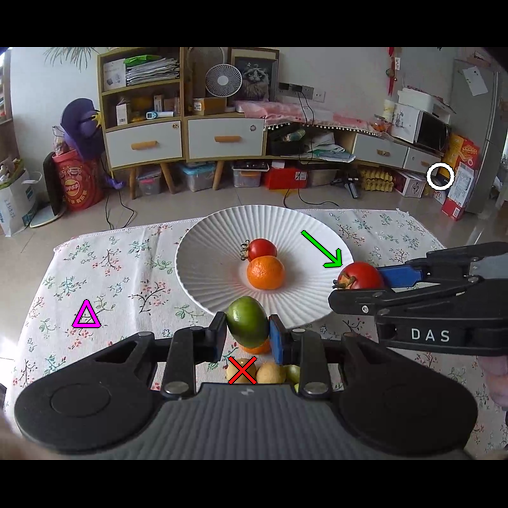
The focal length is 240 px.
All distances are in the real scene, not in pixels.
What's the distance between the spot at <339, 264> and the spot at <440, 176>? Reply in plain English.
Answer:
About 199.8 centimetres.
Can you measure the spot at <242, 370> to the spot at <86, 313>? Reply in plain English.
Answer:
I get 20.3 centimetres.
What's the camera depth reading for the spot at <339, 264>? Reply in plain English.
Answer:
Its depth is about 27.3 centimetres.
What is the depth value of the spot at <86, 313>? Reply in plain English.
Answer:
That's 24.0 centimetres.
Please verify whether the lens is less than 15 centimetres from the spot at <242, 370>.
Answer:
no
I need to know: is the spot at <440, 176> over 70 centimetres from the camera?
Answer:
yes
